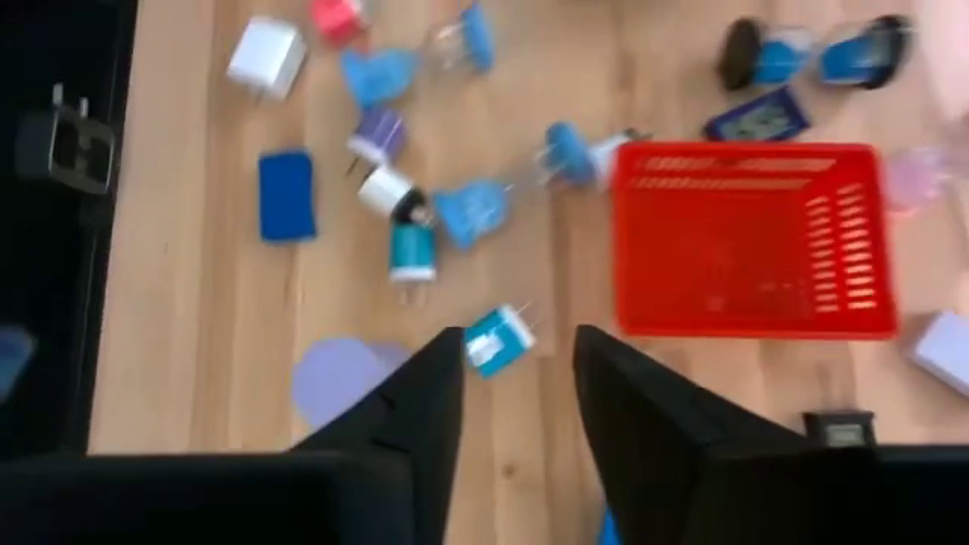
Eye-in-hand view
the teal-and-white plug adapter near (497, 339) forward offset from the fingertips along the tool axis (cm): 16.8
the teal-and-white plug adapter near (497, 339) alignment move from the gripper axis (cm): 0.2 to the left, 8.9 down
